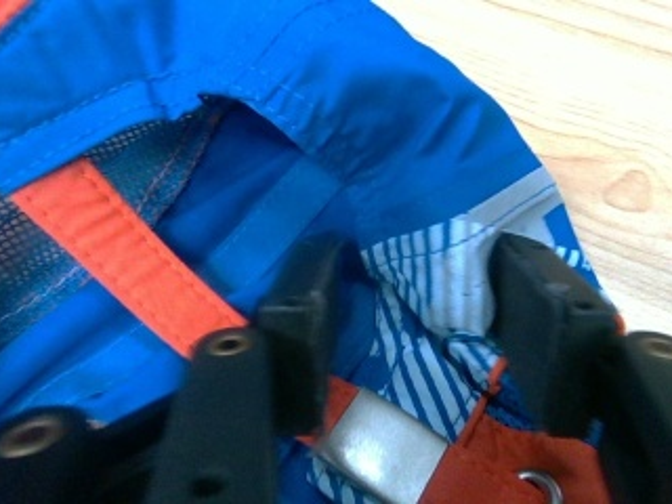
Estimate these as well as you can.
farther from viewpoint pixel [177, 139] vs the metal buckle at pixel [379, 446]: Pixel [177, 139]
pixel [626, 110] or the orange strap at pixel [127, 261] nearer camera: The orange strap at pixel [127, 261]
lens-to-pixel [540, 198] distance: 0.09 m
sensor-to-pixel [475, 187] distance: 0.09 m
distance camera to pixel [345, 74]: 0.08 m
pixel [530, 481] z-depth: 0.08 m
